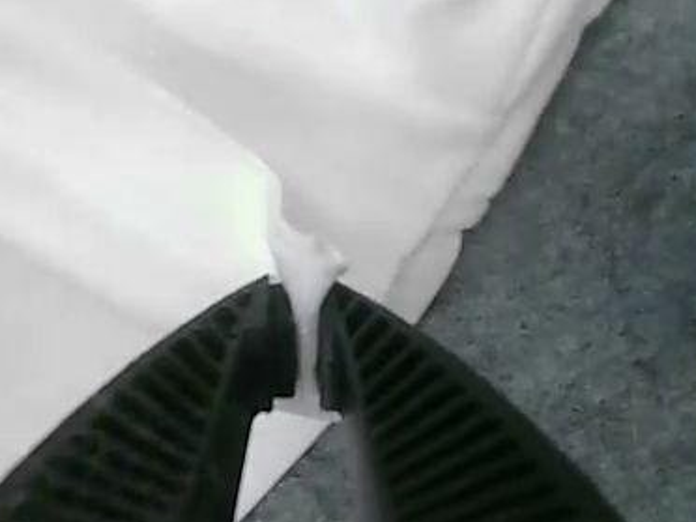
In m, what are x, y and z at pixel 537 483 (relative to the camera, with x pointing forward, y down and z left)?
(0.092, 0.023, -0.020)

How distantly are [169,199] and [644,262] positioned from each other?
0.090 m

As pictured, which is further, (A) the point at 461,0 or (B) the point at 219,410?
(A) the point at 461,0

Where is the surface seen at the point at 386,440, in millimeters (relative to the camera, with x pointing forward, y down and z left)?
(99, 20, -4)

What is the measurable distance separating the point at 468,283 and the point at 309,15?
60 millimetres

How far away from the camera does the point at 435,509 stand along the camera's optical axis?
8.9 cm

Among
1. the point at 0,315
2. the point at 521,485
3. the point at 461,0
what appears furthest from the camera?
the point at 0,315

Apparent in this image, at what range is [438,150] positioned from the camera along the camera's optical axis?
0.146 meters

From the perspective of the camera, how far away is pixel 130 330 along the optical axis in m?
0.162

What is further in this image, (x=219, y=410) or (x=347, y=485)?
(x=347, y=485)

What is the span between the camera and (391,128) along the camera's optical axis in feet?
0.474

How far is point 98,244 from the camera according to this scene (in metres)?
0.152

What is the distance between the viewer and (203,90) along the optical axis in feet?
0.474

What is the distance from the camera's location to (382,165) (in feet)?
0.484

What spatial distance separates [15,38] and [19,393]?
0.071 metres

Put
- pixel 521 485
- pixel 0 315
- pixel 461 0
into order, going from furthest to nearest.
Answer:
pixel 0 315 > pixel 461 0 > pixel 521 485

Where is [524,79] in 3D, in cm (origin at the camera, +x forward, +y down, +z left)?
(14.1, -3.1, -3.0)

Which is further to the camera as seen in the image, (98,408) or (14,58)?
(14,58)

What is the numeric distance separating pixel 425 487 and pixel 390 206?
0.067 metres

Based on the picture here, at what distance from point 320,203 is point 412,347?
4.4 cm

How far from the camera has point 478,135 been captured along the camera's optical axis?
0.145 m

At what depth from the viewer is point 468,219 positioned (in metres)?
0.156

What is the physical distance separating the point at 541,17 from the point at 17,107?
0.090 metres
